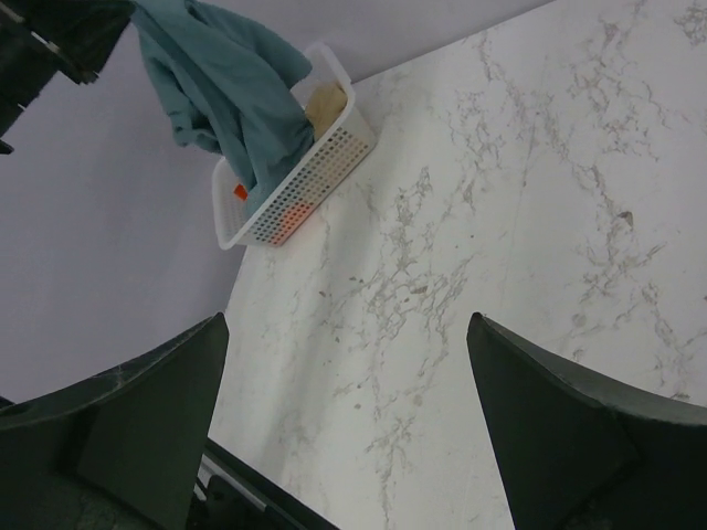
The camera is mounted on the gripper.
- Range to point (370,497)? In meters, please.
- approx. 0.493 m
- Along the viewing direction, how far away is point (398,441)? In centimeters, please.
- approx. 49.2 cm
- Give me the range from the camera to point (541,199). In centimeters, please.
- approx. 47.1 cm
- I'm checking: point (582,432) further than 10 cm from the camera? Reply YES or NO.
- NO
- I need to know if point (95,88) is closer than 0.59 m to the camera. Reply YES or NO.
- NO
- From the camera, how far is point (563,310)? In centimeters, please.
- approx. 41.4 cm
